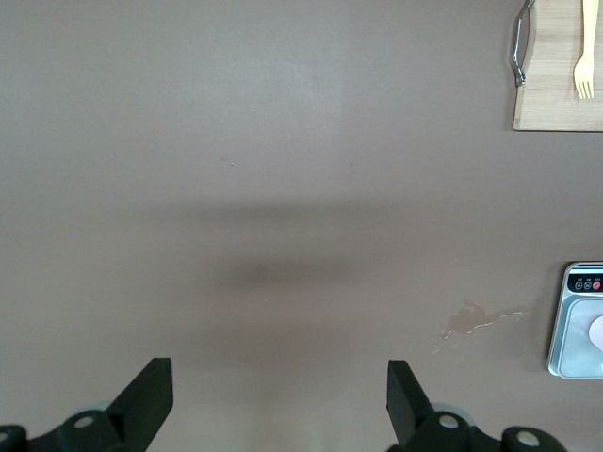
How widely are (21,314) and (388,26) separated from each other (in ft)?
2.269

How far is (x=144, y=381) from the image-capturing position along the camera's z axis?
5.06 inches

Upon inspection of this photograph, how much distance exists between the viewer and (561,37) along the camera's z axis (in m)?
0.499

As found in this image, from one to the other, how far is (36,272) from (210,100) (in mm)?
372

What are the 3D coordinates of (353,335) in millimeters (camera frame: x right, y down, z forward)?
(81, 173, 598)

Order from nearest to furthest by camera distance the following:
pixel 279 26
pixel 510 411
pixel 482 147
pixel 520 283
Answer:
pixel 279 26
pixel 482 147
pixel 520 283
pixel 510 411

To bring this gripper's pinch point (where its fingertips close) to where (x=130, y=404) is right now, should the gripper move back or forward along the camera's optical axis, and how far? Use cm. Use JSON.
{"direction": "back", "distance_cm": 4.9}

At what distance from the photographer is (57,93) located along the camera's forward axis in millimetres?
490

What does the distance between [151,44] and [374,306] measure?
0.497m

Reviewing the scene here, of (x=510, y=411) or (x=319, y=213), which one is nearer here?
(x=319, y=213)

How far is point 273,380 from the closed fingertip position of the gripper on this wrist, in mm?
489

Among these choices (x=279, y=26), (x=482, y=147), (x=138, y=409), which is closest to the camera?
(x=138, y=409)

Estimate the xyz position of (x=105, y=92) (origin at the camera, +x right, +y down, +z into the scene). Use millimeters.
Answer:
(-270, -187, 493)

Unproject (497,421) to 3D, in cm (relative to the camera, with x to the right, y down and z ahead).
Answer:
(34.8, 34.6, 65.4)

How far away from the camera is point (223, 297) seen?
57.2 centimetres

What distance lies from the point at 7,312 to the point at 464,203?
724 mm

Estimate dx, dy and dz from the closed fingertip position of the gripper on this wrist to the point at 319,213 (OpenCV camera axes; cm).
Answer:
(3.3, -8.7, 38.2)

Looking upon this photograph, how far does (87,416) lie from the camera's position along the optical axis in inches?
4.12

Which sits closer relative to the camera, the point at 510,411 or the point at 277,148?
the point at 277,148

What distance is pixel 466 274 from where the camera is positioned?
1.906 feet

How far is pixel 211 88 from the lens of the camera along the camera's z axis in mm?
497

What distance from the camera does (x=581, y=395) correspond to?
648 millimetres

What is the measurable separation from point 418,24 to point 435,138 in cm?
15.4

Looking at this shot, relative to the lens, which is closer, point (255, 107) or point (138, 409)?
point (138, 409)

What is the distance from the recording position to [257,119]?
510 millimetres

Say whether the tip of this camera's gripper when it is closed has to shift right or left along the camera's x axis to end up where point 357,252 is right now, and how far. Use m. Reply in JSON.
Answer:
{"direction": "right", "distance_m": 0.092}

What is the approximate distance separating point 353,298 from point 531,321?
0.307m
